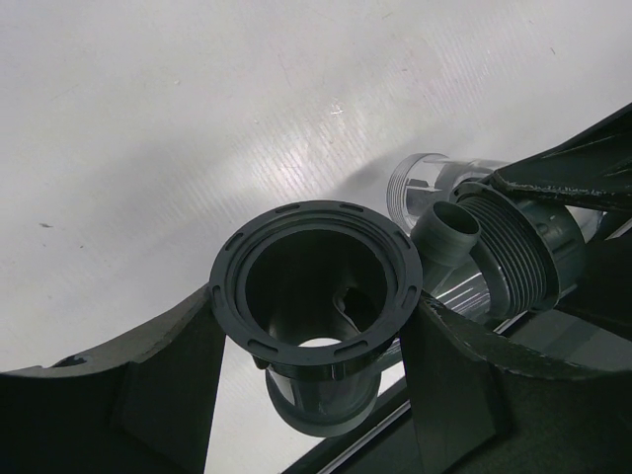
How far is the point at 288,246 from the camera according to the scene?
0.149 meters

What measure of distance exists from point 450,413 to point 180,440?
0.211 ft

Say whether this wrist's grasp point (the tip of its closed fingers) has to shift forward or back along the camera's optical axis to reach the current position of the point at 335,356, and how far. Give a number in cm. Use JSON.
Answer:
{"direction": "back", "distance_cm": 4.0}

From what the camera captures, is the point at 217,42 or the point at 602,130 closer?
the point at 602,130

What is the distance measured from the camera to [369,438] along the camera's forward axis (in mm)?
361

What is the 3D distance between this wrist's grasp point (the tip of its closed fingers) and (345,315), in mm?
28

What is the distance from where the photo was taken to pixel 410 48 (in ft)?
1.020

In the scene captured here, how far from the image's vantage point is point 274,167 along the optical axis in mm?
298

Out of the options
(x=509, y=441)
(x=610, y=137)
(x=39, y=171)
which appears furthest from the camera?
(x=39, y=171)

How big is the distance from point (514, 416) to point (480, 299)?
116 mm

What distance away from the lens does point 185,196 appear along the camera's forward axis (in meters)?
0.287

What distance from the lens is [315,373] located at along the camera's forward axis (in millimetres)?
113

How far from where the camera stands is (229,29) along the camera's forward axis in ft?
0.911

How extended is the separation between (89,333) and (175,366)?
9.49 inches

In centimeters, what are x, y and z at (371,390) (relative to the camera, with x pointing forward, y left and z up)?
(15.5, -2.3, -5.8)

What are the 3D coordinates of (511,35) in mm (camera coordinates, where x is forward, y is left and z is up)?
(331, -169, 180)

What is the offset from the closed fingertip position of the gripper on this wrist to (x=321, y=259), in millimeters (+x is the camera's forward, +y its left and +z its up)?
(6, -4, 11)

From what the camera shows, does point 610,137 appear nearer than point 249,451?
Yes

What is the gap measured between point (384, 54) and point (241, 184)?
0.153 metres

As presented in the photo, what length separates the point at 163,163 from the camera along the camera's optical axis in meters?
0.280

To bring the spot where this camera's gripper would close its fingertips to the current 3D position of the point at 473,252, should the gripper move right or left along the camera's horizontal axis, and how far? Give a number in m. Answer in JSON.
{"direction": "right", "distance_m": 0.070}

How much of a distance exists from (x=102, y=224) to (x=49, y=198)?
0.037 meters

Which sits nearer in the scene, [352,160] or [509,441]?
[509,441]

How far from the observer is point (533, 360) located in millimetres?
75

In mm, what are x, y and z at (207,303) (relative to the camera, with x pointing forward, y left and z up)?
(120, 33, -18)

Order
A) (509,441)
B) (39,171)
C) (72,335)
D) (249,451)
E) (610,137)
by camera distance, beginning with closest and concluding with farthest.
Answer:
(509,441) < (610,137) < (39,171) < (72,335) < (249,451)

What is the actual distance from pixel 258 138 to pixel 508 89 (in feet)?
0.734
